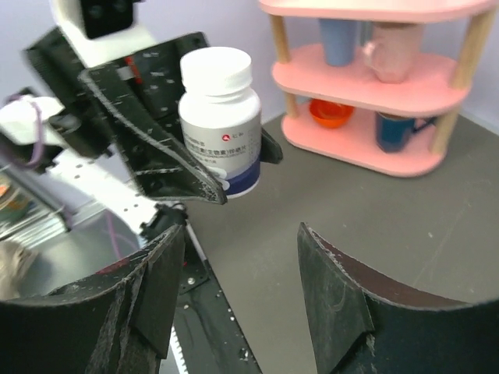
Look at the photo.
[request] How much is the width of the white pill bottle?
A. 7.4 cm B. 4.9 cm
[reply] B
[request] Before I go further, how long is the white pill bottle?
A. 12.9 cm B. 20.4 cm C. 5.2 cm D. 8.2 cm
[reply] D
[request] please estimate depth for the white pill bottle
A. 17.0 cm B. 25.4 cm C. 37.8 cm
[reply] A
[request] How long would a straight line from the white cap at (214, 70) to the white pill bottle at (219, 105) be?
A. 3.7 cm B. 7.3 cm C. 1.9 cm D. 14.5 cm
[reply] C
